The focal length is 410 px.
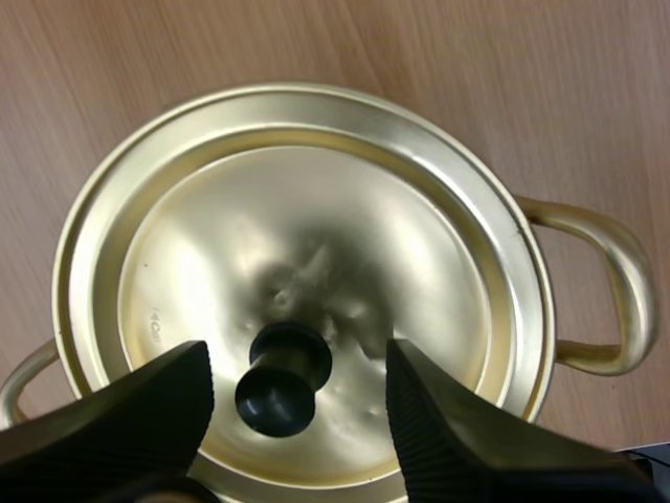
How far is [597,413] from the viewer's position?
0.22 m

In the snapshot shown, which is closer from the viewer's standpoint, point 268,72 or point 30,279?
point 268,72

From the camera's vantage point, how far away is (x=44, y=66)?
19.9 cm

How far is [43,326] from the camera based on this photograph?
9.54 inches

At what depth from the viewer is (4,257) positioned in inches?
9.11

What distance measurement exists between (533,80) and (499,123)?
0.02 meters

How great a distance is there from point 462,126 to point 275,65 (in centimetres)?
9.0

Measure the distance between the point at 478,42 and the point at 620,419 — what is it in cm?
21.0

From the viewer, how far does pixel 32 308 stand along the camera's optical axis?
9.43 inches

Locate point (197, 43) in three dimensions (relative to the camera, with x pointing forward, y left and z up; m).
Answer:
(0.188, 0.068, 0.097)

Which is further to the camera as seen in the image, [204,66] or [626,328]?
[204,66]

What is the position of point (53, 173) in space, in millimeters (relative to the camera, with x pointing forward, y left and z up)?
(214, 153, 41)

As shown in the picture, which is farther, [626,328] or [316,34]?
[316,34]

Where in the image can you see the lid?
(304, 262)

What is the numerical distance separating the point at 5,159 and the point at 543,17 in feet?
0.90

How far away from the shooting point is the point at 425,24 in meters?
0.18

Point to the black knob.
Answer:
[283,376]

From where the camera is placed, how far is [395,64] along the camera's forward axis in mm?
182

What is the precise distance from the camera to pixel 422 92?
0.605 feet
